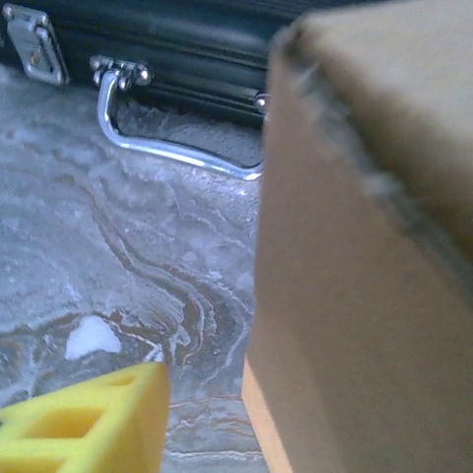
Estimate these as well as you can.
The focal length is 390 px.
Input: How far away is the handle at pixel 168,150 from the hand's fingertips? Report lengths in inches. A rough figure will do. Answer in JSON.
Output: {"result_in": 6}
